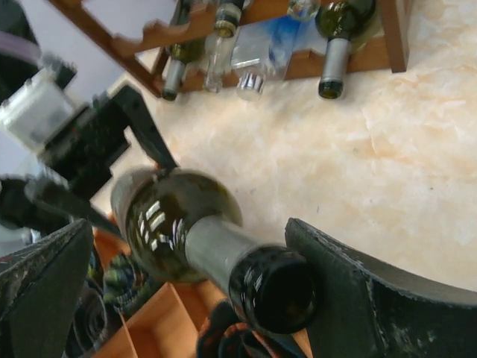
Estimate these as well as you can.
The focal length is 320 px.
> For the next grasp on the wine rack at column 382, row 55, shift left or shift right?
Right
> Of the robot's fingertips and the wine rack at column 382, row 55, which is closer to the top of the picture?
The wine rack at column 382, row 55
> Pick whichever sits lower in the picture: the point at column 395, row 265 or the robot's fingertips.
The point at column 395, row 265
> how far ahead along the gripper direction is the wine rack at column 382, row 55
27.8 cm
